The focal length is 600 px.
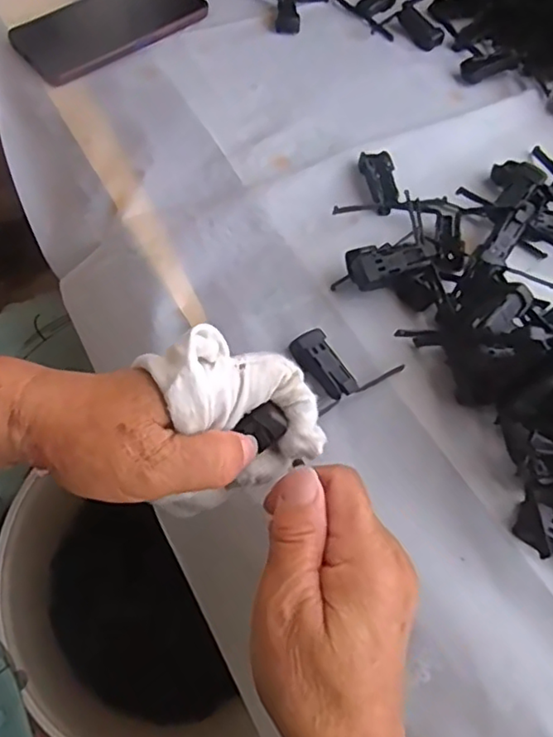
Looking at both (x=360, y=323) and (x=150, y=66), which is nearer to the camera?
(x=360, y=323)

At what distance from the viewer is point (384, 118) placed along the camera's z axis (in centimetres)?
48.1

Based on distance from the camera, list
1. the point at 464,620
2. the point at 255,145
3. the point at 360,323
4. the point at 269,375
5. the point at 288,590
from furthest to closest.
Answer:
the point at 255,145, the point at 360,323, the point at 464,620, the point at 269,375, the point at 288,590

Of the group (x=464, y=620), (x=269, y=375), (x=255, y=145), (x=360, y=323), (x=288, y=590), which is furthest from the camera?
(x=255, y=145)

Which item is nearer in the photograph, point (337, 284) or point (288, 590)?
point (288, 590)

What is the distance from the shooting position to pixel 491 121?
48.0 centimetres

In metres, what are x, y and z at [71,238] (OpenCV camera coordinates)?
(-0.148, -0.094, 0.411)

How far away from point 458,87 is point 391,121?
0.076m

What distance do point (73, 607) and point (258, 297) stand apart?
424mm

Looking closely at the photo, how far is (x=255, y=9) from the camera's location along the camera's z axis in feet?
1.702

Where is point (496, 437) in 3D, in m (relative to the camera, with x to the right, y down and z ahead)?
(0.125, 0.038, 0.367)

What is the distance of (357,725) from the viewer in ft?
0.756

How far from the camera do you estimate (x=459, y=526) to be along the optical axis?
1.123 ft

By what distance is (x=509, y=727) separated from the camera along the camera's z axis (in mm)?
295

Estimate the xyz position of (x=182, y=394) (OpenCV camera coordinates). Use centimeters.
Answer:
(-3.9, 1.0, 24.1)

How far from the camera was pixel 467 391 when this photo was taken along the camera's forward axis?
0.368 meters

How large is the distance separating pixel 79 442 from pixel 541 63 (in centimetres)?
50.5

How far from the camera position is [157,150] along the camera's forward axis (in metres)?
0.423

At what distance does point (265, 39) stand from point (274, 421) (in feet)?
1.279

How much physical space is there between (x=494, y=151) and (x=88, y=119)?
31.5cm

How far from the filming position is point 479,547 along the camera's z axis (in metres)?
0.337

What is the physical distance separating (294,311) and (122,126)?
0.649 feet

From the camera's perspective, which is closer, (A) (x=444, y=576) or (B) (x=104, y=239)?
(A) (x=444, y=576)
